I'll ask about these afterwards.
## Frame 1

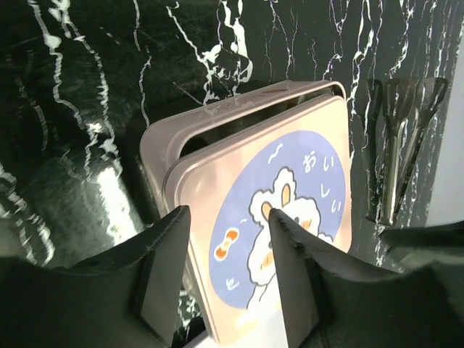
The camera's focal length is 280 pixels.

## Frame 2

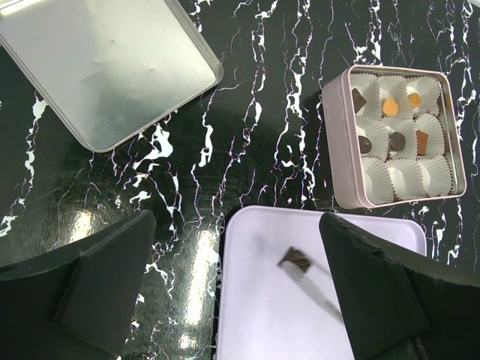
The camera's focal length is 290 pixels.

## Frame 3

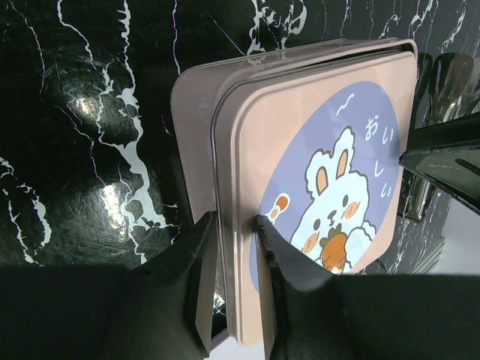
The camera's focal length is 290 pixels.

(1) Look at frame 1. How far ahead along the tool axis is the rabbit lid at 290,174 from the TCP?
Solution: 6.5 centimeters
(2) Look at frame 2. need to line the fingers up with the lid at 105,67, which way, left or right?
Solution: left
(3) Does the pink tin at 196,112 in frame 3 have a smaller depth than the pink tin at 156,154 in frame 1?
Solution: yes
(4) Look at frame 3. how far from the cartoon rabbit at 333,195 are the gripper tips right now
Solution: 7.5 centimeters
